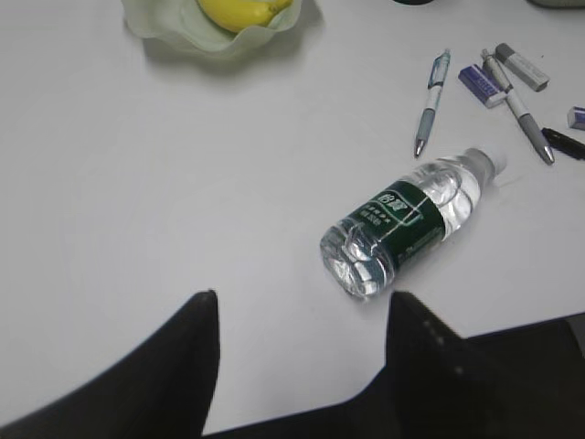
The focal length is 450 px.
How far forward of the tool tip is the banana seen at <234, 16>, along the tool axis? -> 39.5 cm.
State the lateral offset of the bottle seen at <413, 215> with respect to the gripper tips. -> Right 8.4 cm.
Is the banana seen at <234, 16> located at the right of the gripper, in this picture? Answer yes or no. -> No.
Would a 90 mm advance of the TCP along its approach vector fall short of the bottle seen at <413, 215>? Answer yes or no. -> Yes.
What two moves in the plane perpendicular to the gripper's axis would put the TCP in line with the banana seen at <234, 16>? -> Left 6.5 cm and up 8.5 cm.
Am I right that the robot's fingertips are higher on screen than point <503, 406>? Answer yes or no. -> Yes.
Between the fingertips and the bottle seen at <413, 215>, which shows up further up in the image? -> The bottle seen at <413, 215>.
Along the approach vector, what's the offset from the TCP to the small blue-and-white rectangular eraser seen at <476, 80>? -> 36.9 cm.
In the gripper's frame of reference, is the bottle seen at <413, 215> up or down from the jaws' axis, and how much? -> Down 5.3 cm.
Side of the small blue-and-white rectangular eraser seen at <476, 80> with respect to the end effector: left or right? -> Right.
